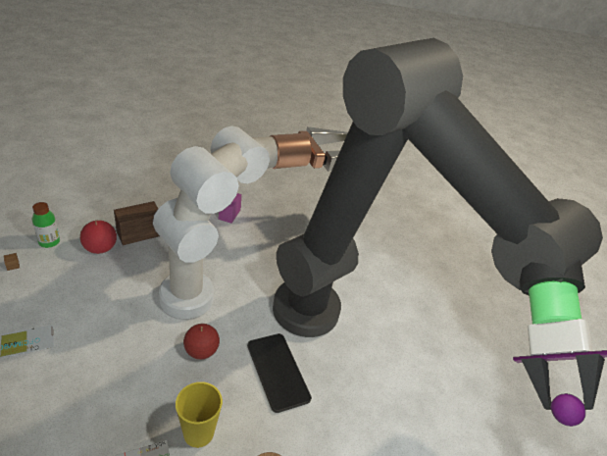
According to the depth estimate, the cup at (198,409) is 81.4 cm from the camera.
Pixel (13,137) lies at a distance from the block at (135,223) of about 58.6 cm.
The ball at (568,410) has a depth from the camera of 61.2 cm.
